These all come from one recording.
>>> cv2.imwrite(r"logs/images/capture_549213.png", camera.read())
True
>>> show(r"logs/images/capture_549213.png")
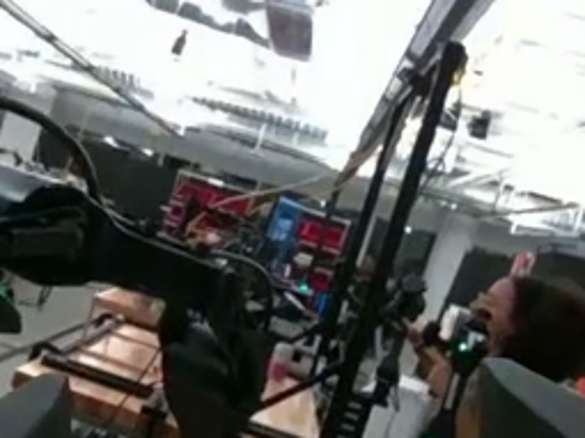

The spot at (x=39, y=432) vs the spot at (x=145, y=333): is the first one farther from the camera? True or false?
false

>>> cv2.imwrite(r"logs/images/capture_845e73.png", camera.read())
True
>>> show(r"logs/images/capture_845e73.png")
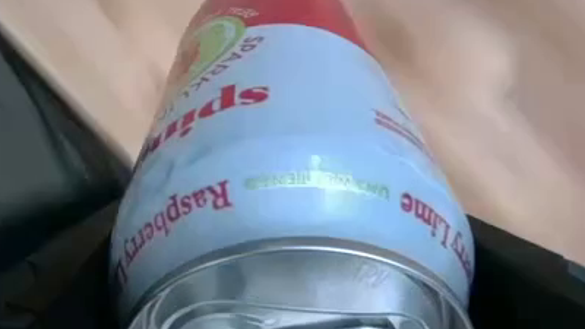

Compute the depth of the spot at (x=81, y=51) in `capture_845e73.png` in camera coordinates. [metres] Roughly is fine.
0.5 m

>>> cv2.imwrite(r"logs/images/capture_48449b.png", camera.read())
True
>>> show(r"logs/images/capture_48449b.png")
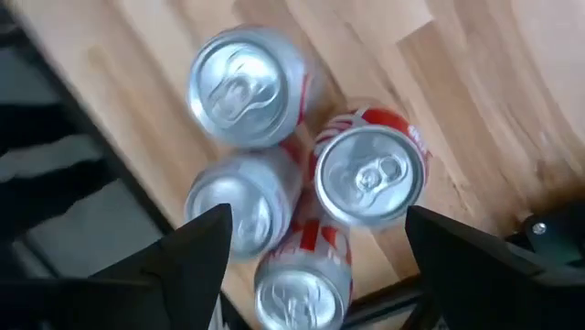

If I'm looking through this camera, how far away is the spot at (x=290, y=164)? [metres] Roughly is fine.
0.2 m

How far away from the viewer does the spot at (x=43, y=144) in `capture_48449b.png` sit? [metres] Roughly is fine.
0.3 m

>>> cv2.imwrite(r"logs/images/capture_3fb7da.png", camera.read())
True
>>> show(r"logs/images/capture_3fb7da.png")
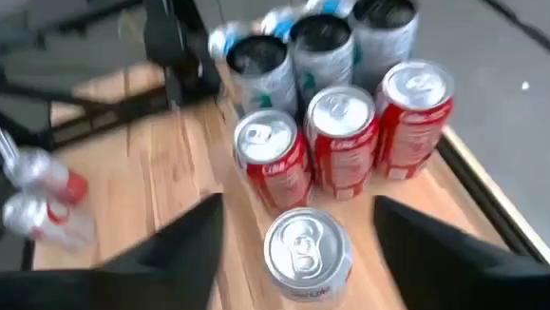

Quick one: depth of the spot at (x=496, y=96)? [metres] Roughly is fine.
1.5 m

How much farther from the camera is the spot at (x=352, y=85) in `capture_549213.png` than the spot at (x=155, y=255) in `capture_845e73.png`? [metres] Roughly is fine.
5.7 m

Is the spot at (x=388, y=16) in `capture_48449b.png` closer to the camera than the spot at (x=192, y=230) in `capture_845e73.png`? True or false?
false

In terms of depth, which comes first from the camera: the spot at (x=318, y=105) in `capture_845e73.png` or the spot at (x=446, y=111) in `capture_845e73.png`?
the spot at (x=318, y=105) in `capture_845e73.png`

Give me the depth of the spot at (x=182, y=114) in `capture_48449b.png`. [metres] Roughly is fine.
0.3 m

